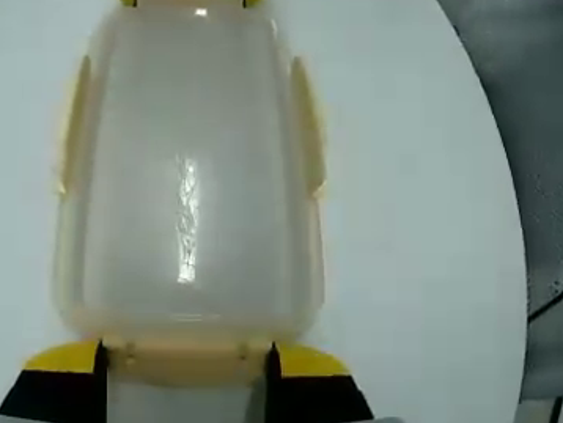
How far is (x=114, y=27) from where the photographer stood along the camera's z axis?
14.9 centimetres

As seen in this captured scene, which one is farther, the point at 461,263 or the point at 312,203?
the point at 461,263

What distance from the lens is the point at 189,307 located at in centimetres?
11.7

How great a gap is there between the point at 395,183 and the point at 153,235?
122 mm

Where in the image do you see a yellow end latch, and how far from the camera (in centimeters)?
(187, 349), 10.9 centimeters

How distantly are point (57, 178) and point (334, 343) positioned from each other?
0.469 ft

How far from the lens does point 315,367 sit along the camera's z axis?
0.096 m

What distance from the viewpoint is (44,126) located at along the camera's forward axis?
0.130 meters

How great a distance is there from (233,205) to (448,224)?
0.401 ft

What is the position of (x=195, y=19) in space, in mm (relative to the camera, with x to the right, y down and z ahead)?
(-42, -105, 157)

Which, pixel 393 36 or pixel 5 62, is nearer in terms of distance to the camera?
pixel 5 62

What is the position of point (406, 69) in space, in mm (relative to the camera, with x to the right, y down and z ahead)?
(89, -90, 199)

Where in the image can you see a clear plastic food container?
(187, 162)

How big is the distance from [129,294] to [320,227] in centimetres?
8.3

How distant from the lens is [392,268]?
15.5cm

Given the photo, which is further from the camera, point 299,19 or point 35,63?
point 299,19

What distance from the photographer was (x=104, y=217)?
117 mm

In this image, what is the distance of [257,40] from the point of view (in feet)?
0.531

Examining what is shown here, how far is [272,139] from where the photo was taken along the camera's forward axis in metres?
0.145
